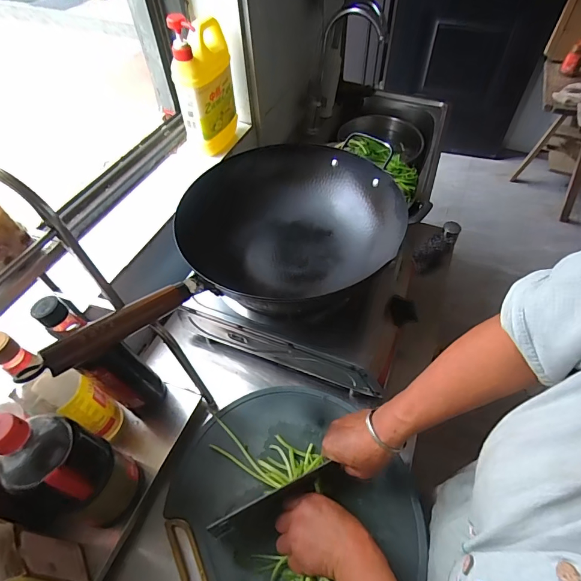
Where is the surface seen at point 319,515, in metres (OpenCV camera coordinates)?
(0.036, 0.268, 0.466)

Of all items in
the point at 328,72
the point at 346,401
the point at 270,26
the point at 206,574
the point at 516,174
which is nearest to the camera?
the point at 206,574

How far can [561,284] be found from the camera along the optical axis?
0.296 metres

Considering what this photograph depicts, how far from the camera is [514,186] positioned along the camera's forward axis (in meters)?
2.217

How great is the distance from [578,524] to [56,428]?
47.7 cm

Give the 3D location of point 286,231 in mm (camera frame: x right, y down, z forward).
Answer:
(-6, -105, 676)

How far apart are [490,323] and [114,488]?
50.3 cm

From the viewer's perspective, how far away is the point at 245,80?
82.0 cm

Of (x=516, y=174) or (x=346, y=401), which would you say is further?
(x=516, y=174)

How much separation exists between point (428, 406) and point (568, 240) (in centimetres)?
203.1

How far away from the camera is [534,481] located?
9.41 inches

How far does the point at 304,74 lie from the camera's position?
1.068 metres

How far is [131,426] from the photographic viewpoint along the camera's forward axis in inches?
24.77

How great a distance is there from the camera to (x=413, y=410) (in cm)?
41.9

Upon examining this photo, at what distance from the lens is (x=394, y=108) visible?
1.281m

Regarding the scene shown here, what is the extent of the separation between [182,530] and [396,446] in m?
0.316

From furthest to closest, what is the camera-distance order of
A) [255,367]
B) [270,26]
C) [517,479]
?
[270,26], [255,367], [517,479]

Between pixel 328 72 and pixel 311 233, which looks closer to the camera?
pixel 311 233

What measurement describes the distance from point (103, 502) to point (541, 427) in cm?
50.5

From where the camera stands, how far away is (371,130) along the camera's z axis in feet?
4.243

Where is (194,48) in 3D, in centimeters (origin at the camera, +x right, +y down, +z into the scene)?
(-16.5, -41.9, 65.3)

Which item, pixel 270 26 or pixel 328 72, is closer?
pixel 270 26

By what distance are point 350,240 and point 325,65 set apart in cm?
72.6
